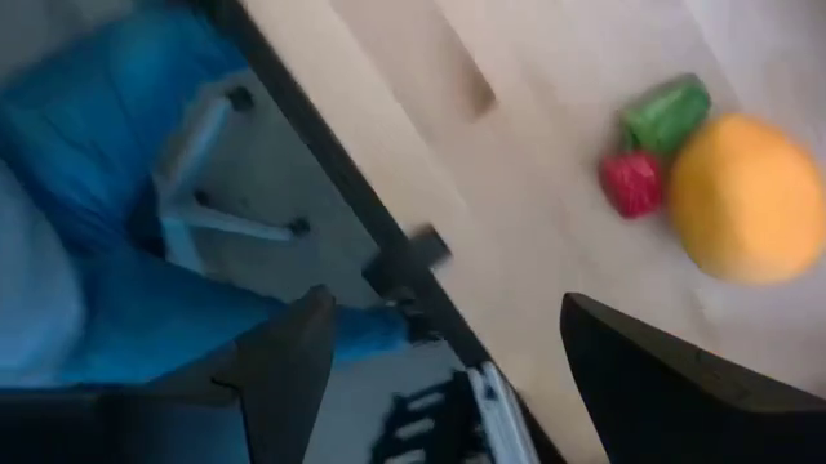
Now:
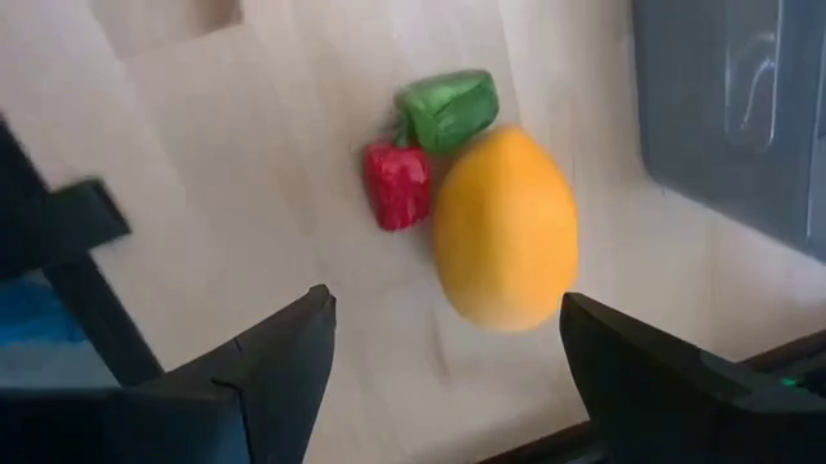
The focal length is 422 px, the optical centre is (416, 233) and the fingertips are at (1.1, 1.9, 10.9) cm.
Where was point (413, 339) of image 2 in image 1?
[670, 305]
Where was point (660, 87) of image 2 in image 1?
out of view
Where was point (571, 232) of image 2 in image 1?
[812, 190]
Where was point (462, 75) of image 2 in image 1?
[670, 84]
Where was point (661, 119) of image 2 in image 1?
out of view
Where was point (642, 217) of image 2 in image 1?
out of view
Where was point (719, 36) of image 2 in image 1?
out of view
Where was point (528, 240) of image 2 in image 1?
[764, 204]
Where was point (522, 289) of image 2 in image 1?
[767, 244]
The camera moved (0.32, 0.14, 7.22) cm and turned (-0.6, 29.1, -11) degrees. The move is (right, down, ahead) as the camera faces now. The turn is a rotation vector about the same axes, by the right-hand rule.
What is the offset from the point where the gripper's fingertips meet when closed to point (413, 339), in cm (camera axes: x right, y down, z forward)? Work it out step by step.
Match in image 1: (670, 305)
Lens distortion: small
Without the rotation = (670, 305) rotated by (0.6, -29.1, 11) degrees = (417, 313)
Shift in y = 313 − 339 = -26 px
Pixels from centre = 313 − 233 = 80 px
Depth = (focal length × move down − pixels from centre × move ahead) / shift = (422 × 0.14 − 80 × 7.22) / (-26) = (59.08 − 577.6) / (-26) = -518.52 / (-26) = 19.9 cm
Right of the camera = (x − centre x) × depth / focal length = (413 − 416) × 19.9 / 422 = -0.1 cm
Down from the camera = (y − centre y) × depth / focal length = (339 − 233) × 19.9 / 422 = 5.0 cm
From the fingertips = (right, down, depth) − fingertips = (-0.1, 5.0, 19.9) − (1.1, 1.9, 10.9) = (-1.2, 3.1, 9.0) cm
Between the fingers? no
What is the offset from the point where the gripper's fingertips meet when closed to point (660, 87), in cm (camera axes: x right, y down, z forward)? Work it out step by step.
Match in image 1: out of view, so can't triangulate
Depth by eye ≈ 16.3 cm
Right of the camera = (x − centre x) × depth / focal length = (660 − 416) × 16.3 / 422 = 9.4 cm
Down from the camera = (y − centre y) × depth / focal length = (87 − 233) × 16.3 / 422 = -5.6 cm
From the fingertips = (right, down, depth) − fingertips = (9.4, -5.6, 16.3) − (1.1, 1.9, 10.9) = (8.3, -7.5, 5.4) cm
Between the fingers? no
